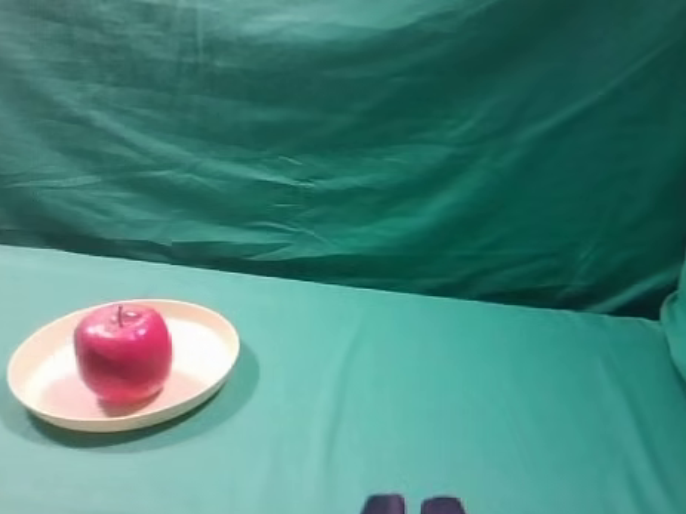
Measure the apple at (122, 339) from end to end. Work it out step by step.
Real span ≈ 8.1 cm
Opposite edges: (122, 304), (122, 403)
Apparent span = 403 - 304 = 99 px
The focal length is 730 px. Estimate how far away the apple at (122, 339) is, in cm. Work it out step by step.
Distance = focal length * real span / apparent span = 730 * 8.1 / 99 = 59.7 cm
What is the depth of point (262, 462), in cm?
56.2
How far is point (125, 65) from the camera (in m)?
0.754
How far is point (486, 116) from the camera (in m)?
0.721
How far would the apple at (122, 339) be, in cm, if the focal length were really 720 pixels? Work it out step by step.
Distance = focal length * real span / apparent span = 720 * 8.1 / 99 = 58.9 cm
